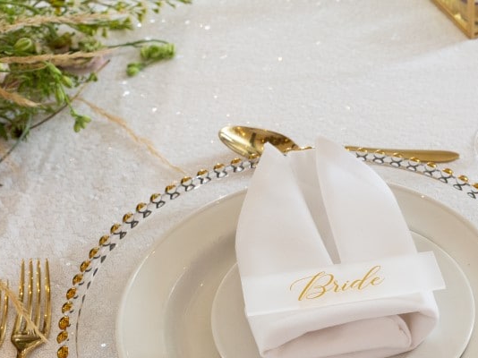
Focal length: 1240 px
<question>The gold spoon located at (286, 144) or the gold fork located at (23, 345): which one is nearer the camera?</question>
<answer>Going with the gold fork.</answer>
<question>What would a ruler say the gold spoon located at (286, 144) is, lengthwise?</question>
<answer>close to 0.197 m</answer>
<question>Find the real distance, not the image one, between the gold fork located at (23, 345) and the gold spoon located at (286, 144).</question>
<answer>Roughly 0.281 m.</answer>
